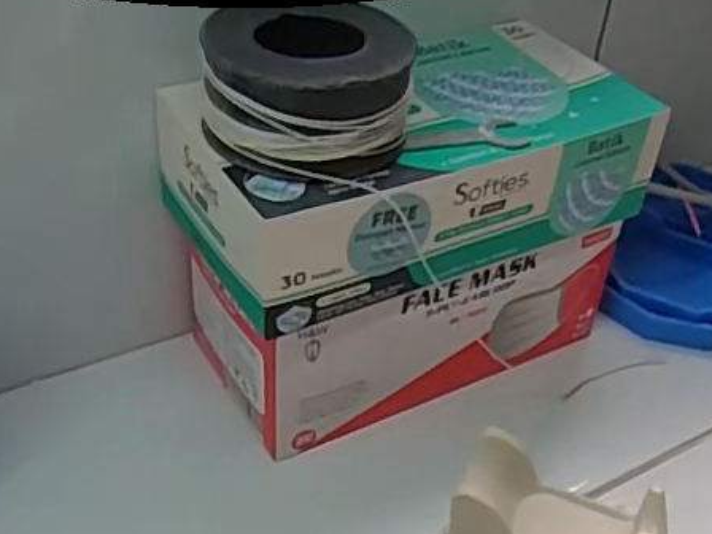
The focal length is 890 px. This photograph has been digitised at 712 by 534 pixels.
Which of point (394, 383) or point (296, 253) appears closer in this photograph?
point (296, 253)

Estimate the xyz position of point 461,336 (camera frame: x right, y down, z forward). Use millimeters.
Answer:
(51, 33, 428)

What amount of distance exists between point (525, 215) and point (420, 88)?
78mm

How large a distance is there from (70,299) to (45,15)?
0.153 meters

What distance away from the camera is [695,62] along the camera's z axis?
65.3cm

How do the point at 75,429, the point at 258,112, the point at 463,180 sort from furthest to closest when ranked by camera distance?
the point at 75,429, the point at 463,180, the point at 258,112

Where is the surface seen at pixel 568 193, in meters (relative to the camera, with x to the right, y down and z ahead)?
(0.097, -0.034, 0.405)

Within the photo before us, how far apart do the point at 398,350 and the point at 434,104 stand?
11.5 cm

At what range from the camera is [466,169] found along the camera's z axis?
0.364m

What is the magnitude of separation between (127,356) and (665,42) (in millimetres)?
445

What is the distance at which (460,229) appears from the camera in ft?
1.244

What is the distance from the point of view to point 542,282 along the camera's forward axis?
1.455 feet

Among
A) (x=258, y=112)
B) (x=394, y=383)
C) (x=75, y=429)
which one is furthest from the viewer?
(x=75, y=429)

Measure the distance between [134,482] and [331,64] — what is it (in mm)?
267

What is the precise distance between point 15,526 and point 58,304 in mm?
116

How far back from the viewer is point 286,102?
32.6cm

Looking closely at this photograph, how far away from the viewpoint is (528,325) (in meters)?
0.456

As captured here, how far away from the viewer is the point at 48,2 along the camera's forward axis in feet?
1.589

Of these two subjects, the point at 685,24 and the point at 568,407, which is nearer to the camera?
the point at 568,407

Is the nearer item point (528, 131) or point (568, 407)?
point (528, 131)

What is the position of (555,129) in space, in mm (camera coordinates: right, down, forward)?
(88, -61, 393)

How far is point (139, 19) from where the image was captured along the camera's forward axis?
0.513 meters

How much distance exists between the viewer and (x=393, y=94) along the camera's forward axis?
341 millimetres
